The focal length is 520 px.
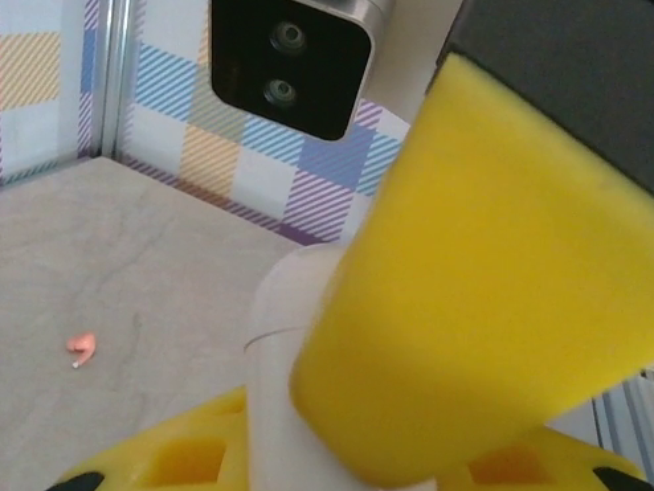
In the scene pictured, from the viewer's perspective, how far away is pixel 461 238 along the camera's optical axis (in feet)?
0.148

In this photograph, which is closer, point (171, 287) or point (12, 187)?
point (171, 287)

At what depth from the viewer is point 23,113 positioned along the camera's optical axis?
0.635 metres

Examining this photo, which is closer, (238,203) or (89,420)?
(89,420)

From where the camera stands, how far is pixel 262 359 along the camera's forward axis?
0.203 feet

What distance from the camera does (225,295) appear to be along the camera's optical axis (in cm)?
55.9

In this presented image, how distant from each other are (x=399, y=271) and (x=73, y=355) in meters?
0.457

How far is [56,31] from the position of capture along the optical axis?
0.629 metres

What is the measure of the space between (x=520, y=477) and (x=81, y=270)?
0.537 meters

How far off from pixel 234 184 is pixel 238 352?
0.330 metres

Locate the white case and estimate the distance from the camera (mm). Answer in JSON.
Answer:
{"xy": [273, 401], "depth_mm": 60}

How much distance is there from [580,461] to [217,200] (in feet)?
2.450

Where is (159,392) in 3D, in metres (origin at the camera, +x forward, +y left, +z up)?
(0.432, 0.136, -0.119)

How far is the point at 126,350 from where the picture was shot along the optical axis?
1.510 ft

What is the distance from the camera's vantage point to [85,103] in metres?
0.727

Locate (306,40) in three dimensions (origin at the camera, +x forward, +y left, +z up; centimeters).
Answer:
(12.6, 0.5, 5.1)

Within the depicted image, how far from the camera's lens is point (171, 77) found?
0.721 metres

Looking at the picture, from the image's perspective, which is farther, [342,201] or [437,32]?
[342,201]
